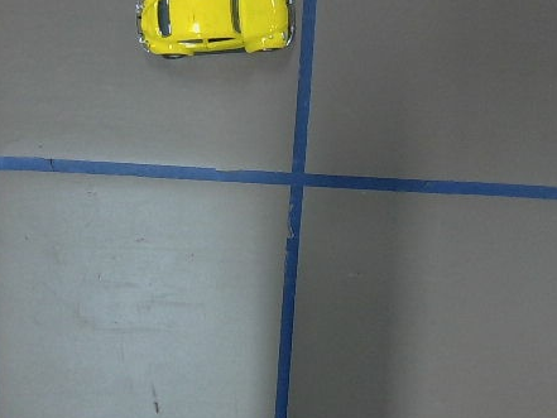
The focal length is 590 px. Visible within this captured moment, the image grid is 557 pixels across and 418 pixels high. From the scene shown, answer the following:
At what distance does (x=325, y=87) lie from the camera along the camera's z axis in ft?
1.49

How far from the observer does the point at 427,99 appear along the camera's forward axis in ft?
1.50

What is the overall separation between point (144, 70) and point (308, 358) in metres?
0.26

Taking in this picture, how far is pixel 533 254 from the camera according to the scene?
0.47 metres

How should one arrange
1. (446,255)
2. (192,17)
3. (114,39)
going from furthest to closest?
(446,255), (114,39), (192,17)

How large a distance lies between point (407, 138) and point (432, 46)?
2.78 inches

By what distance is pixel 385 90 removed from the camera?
45.5cm

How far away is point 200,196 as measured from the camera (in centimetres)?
45.9

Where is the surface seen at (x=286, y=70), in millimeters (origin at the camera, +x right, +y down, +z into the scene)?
(6, -105, 451)

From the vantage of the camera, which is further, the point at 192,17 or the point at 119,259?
the point at 119,259

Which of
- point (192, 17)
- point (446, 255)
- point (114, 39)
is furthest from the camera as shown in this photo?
point (446, 255)

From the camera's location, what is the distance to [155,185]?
1.496ft

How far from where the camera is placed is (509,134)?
1.518 feet

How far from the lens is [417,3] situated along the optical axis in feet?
1.47

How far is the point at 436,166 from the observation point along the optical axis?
46.3cm

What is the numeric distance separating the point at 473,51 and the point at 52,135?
0.33 meters

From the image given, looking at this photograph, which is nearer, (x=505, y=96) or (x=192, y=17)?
(x=192, y=17)

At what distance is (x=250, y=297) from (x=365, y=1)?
9.58 inches

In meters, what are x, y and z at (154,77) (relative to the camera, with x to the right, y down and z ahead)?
(-0.094, -0.100, 0.447)

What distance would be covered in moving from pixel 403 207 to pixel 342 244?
56mm

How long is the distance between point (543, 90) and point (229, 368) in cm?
33.0

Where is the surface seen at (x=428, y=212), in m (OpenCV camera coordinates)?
(0.119, 0.003, 0.467)

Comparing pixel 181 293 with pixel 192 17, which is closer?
pixel 192 17
